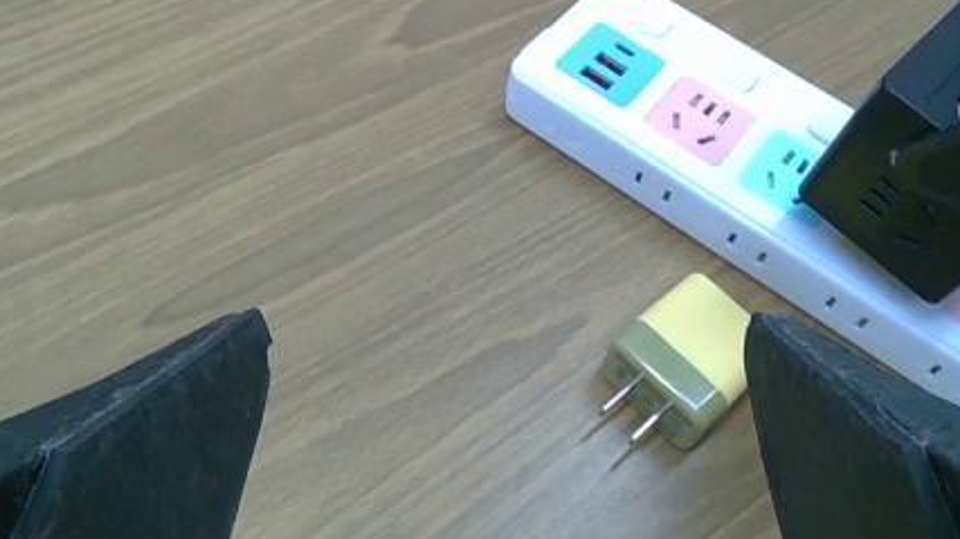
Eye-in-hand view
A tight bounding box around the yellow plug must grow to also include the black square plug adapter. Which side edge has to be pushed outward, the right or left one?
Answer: right
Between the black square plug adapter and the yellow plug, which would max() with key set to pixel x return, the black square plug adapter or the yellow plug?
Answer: the black square plug adapter
